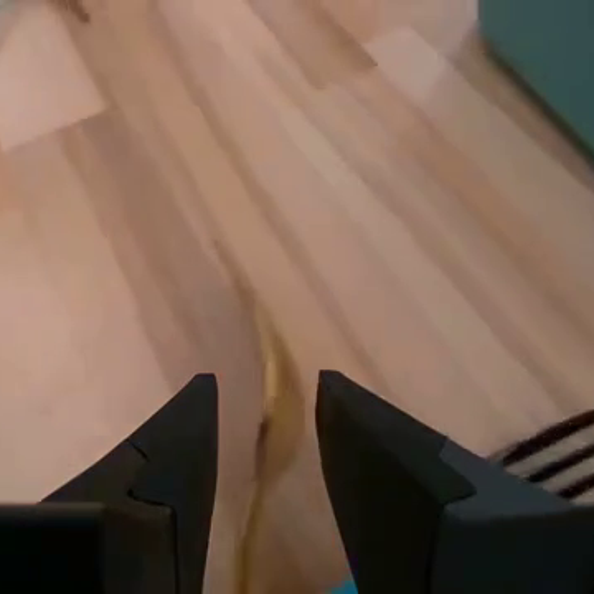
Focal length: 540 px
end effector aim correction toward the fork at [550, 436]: right by 0.072 metres / down by 0.023 metres
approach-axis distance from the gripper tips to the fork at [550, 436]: 0.016 metres
